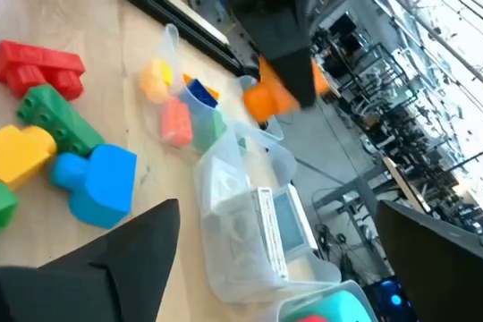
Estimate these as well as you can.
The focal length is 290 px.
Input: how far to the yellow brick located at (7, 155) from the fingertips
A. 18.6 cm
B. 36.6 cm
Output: A. 18.6 cm
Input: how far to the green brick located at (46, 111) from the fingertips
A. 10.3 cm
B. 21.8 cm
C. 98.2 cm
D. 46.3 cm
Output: B. 21.8 cm
